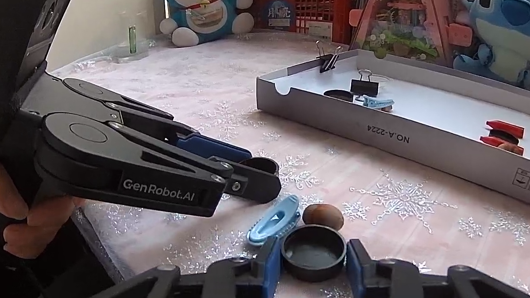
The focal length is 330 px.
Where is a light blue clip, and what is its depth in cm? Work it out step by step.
Pixel: (283, 216)
Edges: (248, 241), (299, 205)
Apparent span = √((299 - 248)² + (241 - 205)²) = 62 px
Physical span ≈ 3.6 cm
Distance from the camera = focal length · physical span / apparent span = 330 · 3.6 / 62 = 19.2 cm
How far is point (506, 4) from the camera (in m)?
0.375
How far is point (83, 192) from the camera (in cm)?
10.7
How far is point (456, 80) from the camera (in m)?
0.422
